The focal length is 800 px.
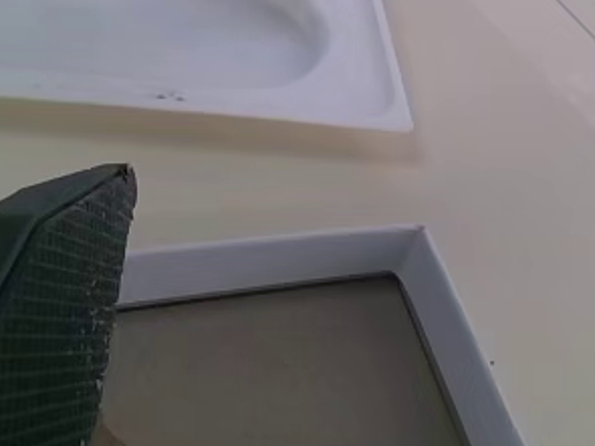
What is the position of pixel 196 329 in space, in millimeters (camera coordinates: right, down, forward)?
(-22, 23, 180)

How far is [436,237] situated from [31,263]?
156 millimetres

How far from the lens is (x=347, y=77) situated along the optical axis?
0.24 metres

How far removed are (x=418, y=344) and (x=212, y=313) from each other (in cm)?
4.9

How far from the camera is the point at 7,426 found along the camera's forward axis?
0.07 m

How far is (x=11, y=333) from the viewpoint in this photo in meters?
0.07

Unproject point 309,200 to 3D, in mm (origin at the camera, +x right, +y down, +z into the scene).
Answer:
(3, -6, 213)

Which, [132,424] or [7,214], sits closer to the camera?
[7,214]

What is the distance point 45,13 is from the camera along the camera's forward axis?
229 mm

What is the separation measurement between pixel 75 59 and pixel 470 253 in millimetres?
122

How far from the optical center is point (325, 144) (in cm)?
22.7

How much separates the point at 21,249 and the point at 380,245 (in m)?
0.13

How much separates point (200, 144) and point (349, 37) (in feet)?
0.24

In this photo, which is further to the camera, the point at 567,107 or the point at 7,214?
the point at 567,107

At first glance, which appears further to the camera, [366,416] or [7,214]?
[366,416]

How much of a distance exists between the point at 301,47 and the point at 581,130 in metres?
0.10

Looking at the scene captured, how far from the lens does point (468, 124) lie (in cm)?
24.7

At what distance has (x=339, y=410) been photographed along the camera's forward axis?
0.580ft

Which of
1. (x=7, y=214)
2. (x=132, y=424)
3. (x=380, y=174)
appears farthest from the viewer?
(x=380, y=174)

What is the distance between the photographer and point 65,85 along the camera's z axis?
0.21m

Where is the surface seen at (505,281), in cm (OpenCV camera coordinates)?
(5.6, 1.5, 21.2)

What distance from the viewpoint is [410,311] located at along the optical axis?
0.641 feet

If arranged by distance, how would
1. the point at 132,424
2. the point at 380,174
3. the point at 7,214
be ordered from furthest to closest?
the point at 380,174, the point at 132,424, the point at 7,214
